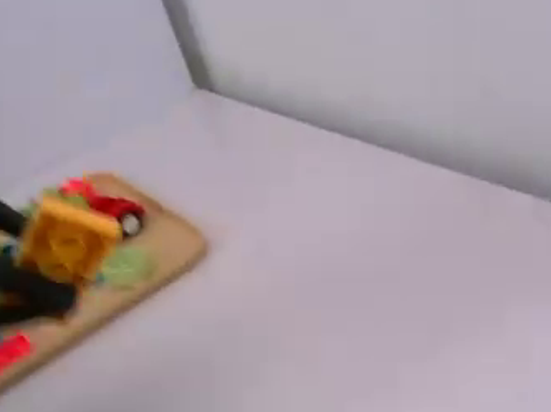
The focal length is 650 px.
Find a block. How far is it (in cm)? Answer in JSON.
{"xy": [68, 240], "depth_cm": 24.7}
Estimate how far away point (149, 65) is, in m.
0.891
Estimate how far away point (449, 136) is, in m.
0.604
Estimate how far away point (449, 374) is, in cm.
40.1
